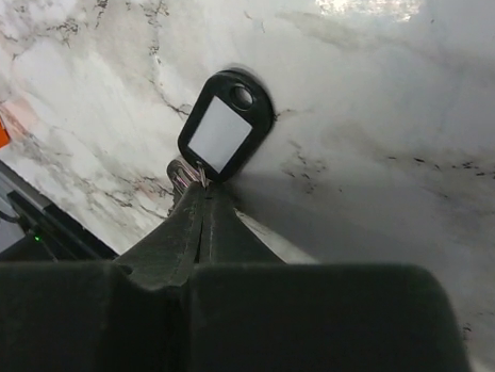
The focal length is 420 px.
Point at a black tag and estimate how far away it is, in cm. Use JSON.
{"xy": [230, 119], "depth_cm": 12.0}
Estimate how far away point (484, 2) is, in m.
0.07
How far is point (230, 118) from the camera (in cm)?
12.0
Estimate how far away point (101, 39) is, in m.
0.16
